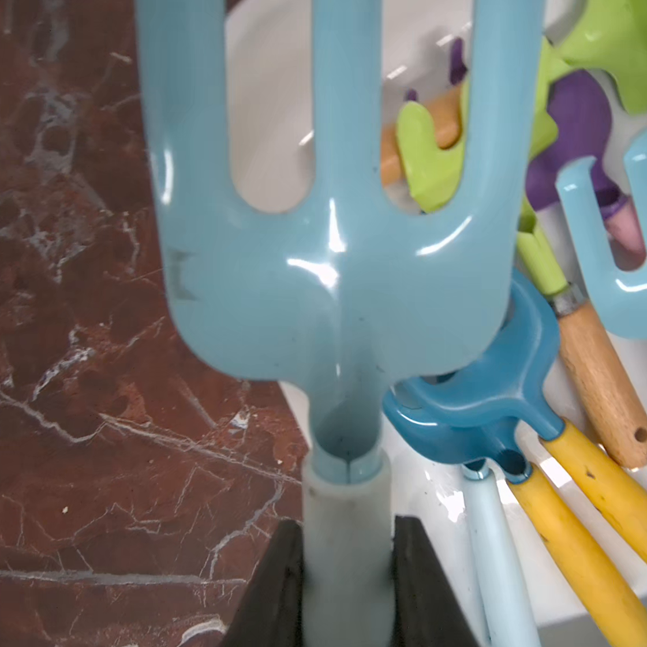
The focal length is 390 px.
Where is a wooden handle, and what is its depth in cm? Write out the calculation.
Position in the image: (615, 608)
Edges: (563, 576), (601, 549)
Apparent size = sqrt((601 - 563)**2 + (576 - 549)**2) = 47 px
Physical size ~ 2.2 cm
Distance = focal length * physical size / apparent size = 390 * 2.2 / 47 = 18.3 cm
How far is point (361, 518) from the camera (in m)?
0.070
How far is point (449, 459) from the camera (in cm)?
19.2
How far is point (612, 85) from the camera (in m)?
0.182
